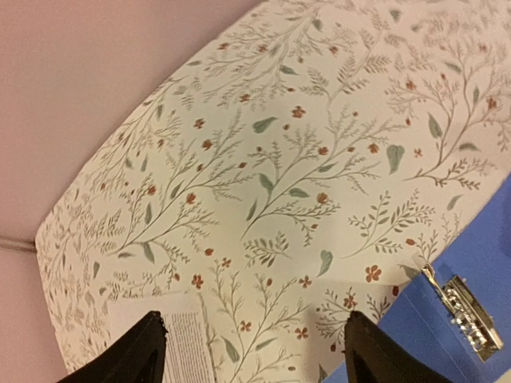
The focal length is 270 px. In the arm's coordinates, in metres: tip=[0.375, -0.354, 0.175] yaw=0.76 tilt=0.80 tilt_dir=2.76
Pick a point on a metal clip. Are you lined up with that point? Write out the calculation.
Metal clip: pixel (473, 319)
Going straight down, the gripper lands at: (325, 287)
Gap right in the image ≈ 0.153 m
Gap up in the image ≈ -0.046 m
Image right, in the arm's axes = (cos(yaw), sin(yaw)) = (cos(0.76), sin(0.76)) = (0.725, 0.689)
Image up, in the arm's axes = (-sin(yaw), cos(yaw)) = (-0.689, 0.725)
Move = gap right × image right + gap up × image up = 0.153 × (0.725, 0.689) + (-0.046) × (-0.689, 0.725) = (0.143, 0.072) m
Target = tip + move = (0.375, -0.354) + (0.143, 0.072) = (0.518, -0.282) m
Length of the move = √(0.143² + 0.072²) = 0.160 m
Lined up (within 0.02 m)? 0.160 ≥ 0.02, so no
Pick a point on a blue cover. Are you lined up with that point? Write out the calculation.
Blue cover: pixel (417, 321)
Going straight down, the gripper lands at: (325, 287)
Gap right in the image ≈ 0.091 m
Gap up in the image ≈ -0.038 m
Image right, in the arm's axes = (cos(yaw), sin(yaw)) = (cos(0.76), sin(0.76)) = (0.725, 0.689)
Image up, in the arm's axes = (-sin(yaw), cos(yaw)) = (-0.689, 0.725)
Move = gap right × image right + gap up × image up = 0.091 × (0.725, 0.689) + (-0.038) × (-0.689, 0.725) = (0.092, 0.035) m
Target = tip + move = (0.375, -0.354) + (0.092, 0.035) = (0.467, -0.319) m
Length of the move = √(0.092² + 0.035²) = 0.098 m
Lined up (within 0.02 m)? 0.098 ≥ 0.02, so no
